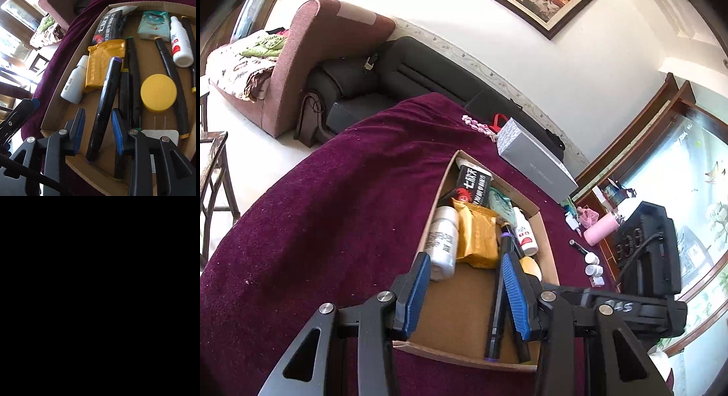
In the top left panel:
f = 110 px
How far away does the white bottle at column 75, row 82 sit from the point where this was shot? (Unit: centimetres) Its depth is about 14.8 cm.
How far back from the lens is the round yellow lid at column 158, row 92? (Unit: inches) Somewhere near 3.7 in.
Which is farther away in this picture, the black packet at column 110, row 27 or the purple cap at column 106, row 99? I think the black packet.
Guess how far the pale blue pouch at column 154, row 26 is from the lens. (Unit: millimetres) Close to 131 mm.
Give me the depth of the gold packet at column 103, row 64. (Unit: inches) I'd say 5.4 in.
